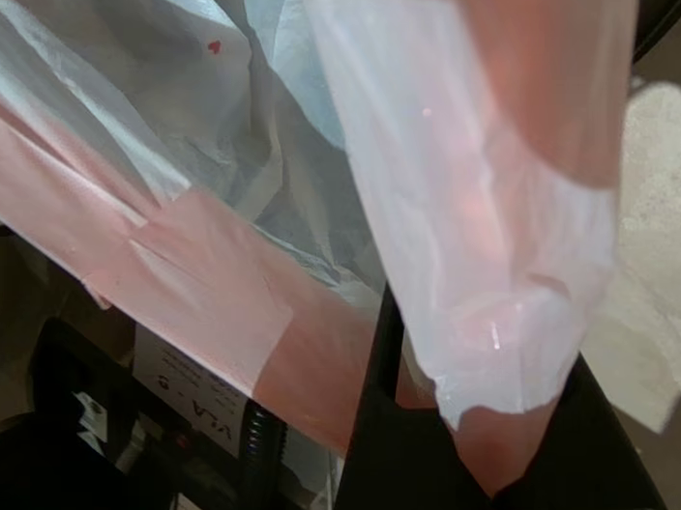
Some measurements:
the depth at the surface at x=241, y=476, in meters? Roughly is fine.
About 0.40 meters.
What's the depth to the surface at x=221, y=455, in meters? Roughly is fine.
About 0.41 meters.
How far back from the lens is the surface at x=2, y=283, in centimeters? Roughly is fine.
About 49 centimeters.
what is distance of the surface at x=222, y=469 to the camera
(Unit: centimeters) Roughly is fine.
About 42 centimeters.
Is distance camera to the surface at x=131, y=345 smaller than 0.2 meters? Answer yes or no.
No.
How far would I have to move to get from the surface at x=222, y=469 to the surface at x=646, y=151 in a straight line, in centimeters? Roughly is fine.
About 36 centimeters.
